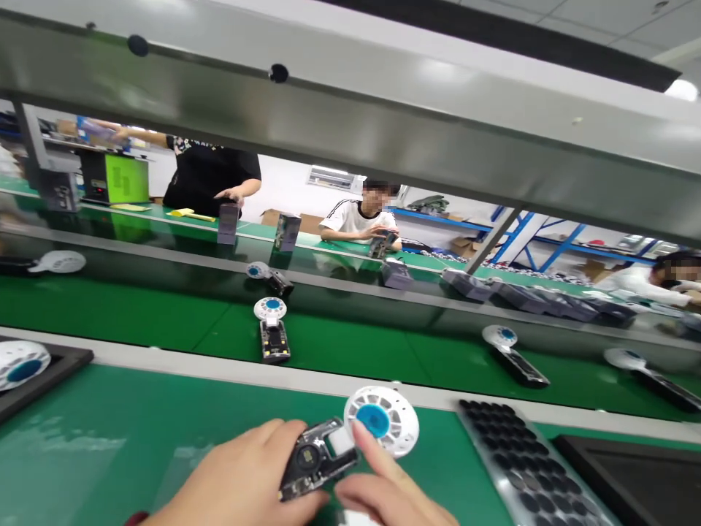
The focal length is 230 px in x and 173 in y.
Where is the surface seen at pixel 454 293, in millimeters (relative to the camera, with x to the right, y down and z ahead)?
(422, 170, 1006)

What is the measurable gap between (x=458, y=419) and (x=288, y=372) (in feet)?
0.864

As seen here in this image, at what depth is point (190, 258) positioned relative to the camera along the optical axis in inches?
25.83

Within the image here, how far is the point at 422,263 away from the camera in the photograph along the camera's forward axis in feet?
4.239

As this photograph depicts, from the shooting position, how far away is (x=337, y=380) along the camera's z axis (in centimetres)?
35.5

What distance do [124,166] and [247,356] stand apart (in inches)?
55.36

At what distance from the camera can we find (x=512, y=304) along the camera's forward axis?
0.990 metres

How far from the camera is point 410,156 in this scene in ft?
3.609

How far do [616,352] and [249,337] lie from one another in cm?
93.2

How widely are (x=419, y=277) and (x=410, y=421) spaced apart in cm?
99.2

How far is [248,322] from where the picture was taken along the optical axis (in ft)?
1.419

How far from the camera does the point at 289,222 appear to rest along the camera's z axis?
35.14 inches

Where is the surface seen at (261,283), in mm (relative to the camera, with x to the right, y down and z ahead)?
(-255, 78, 629)

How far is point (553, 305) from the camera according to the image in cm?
99.0

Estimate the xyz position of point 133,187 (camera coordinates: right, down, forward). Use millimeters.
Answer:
(-1154, -534, 1093)

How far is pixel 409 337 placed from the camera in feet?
1.819
